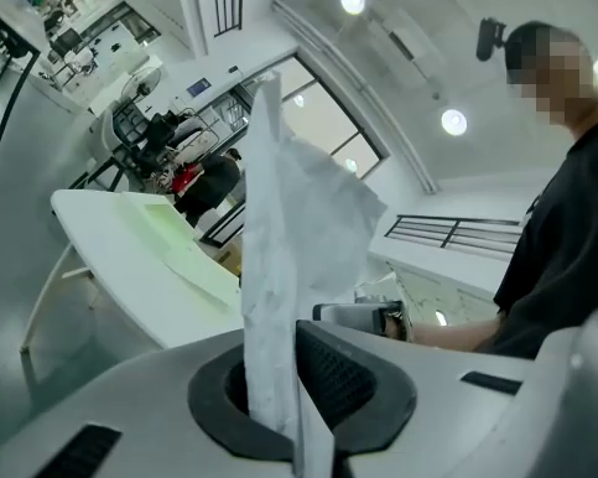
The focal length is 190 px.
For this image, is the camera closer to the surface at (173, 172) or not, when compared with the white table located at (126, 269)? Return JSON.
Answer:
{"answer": false}
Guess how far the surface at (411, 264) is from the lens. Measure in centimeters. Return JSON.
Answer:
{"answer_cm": 283}
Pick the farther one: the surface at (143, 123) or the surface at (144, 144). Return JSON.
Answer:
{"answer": "surface at (143, 123)"}
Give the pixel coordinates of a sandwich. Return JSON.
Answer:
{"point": null}
